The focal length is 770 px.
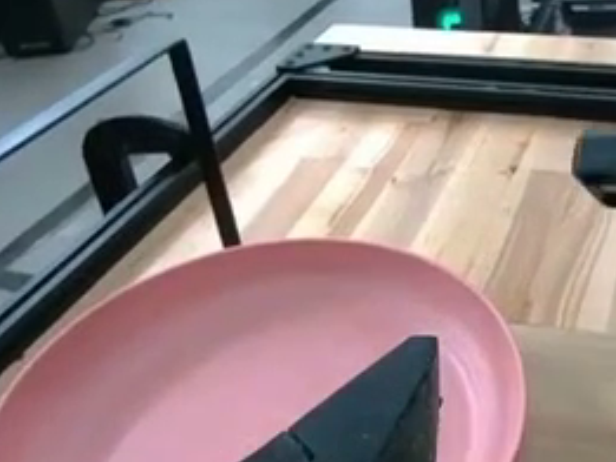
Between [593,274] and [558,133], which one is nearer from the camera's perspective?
[593,274]

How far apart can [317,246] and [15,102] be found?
120.46 inches

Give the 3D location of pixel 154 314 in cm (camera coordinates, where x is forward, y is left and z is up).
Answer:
(36.7, 6.6, -3.8)

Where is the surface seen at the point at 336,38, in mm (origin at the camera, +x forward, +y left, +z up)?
(838, -33, 206)

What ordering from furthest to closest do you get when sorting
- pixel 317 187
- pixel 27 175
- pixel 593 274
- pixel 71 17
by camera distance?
pixel 71 17 → pixel 27 175 → pixel 317 187 → pixel 593 274

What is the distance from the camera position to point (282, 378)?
343mm

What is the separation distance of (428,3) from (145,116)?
176.7 cm

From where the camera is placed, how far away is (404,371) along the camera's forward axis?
0.091 m

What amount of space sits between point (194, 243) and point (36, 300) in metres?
0.103

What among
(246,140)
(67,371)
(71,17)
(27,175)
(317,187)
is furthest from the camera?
(71,17)

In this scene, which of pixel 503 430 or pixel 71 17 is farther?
pixel 71 17

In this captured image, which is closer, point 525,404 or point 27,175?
point 525,404

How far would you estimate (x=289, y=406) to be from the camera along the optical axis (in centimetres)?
33.1

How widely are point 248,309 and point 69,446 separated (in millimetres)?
97

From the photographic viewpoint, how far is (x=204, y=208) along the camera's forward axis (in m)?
0.588

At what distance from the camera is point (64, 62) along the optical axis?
351.7 centimetres

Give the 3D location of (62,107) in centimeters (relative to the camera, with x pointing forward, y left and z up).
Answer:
(30.1, 8.5, 4.4)

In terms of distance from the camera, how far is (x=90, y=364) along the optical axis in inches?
13.51

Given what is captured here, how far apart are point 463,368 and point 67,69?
3.351 meters

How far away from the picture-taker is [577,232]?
0.489 metres

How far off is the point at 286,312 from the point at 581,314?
173mm

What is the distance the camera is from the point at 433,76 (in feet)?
2.343

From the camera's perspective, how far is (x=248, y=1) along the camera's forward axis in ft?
12.806
